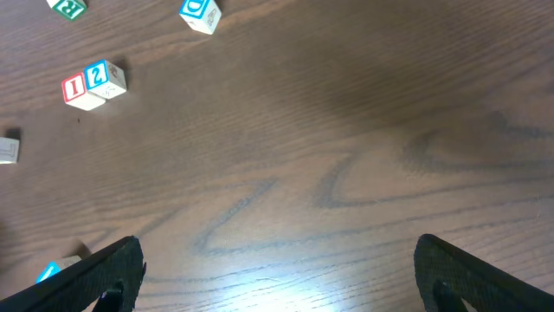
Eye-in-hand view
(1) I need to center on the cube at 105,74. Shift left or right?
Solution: Left
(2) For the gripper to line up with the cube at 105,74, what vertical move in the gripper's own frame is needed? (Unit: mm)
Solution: Up: 23 millimetres
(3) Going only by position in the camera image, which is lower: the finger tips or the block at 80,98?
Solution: The finger tips
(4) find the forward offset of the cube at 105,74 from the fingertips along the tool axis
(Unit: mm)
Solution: ~247 millimetres
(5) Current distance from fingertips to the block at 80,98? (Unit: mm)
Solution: ~332 millimetres
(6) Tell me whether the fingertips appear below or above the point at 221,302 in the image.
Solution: Above
